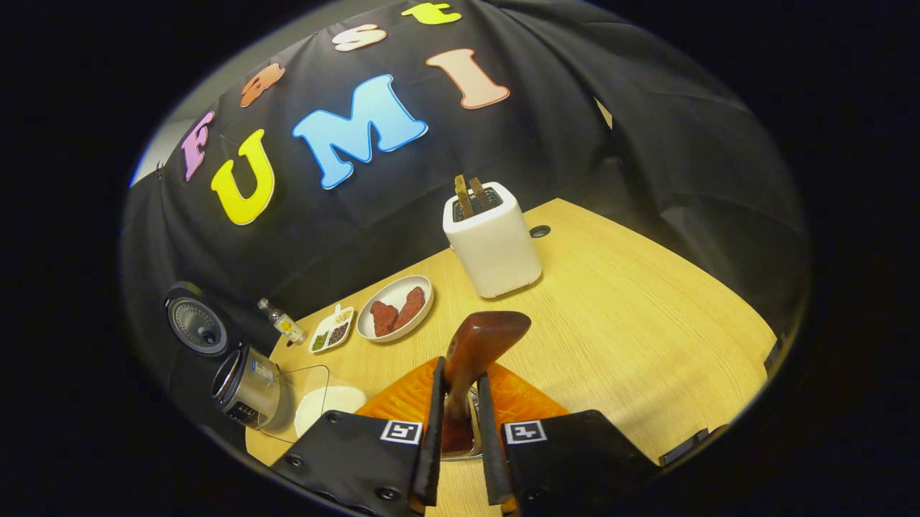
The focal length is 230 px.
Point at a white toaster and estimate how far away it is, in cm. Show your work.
Location: (490, 238)
Opposite edges: (457, 253), (526, 226)
Span in the image = √((526 − 457)² + (253 − 226)²) = 74 px
Real span ≈ 11.2 cm
Depth = focal length × real span ÷ span in the image = 230 × 11.2 ÷ 74 = 34.8 cm
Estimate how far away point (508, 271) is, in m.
0.352
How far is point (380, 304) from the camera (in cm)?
52.4
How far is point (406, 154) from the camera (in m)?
0.573
